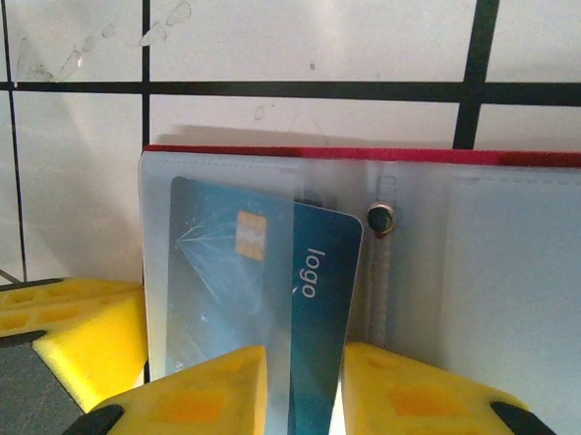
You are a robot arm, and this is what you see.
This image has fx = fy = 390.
Prompt: From where this photo was taken, how far away is the surface at (x=415, y=75)?
A) 0.8 centimetres
B) 8.0 centimetres
C) 1.7 centimetres
D) 3.7 centimetres
Response: B

Prompt: Depth estimate for the metal snap stud seen at (x=379, y=220), please.
A) 1.9 centimetres
B) 3.8 centimetres
C) 7.9 centimetres
D) 0.9 centimetres
Response: C

Prompt: Give me the depth of the surface at (x=349, y=411).
A) 8.1 centimetres
B) 12.6 centimetres
C) 3.3 centimetres
D) 5.2 centimetres
Response: A

Prompt: In this picture, how far from the camera is the blue plastic credit card seen at (x=319, y=279)?
A) 4.0 centimetres
B) 1.9 centimetres
C) 17.5 centimetres
D) 8.3 centimetres
Response: D

